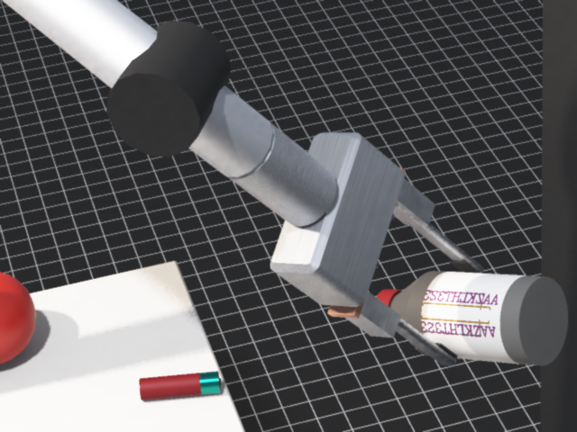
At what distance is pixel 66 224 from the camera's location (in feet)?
9.422

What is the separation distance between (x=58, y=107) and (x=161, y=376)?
5.821 ft

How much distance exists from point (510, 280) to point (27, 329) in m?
0.475

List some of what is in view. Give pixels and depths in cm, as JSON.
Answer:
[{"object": "battery", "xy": [179, 385], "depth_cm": 145.0}]

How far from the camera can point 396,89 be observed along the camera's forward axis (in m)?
3.138

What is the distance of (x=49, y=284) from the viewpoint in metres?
2.741

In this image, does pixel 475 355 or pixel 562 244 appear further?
pixel 562 244

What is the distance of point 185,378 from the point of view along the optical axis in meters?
1.453

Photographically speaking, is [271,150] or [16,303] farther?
[16,303]

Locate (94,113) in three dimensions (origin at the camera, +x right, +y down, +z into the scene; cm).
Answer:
(-34.1, -18.0, 314.8)

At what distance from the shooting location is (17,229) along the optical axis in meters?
2.870

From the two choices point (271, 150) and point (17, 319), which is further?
point (17, 319)

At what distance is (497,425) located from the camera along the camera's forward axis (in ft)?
7.885

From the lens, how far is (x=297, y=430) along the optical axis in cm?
242.5

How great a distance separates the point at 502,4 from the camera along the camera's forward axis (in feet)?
11.033

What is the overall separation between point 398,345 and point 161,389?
1.139m

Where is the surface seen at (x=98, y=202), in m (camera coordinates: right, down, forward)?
(-0.309, -0.021, 2.916)

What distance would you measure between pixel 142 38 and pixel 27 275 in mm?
1797
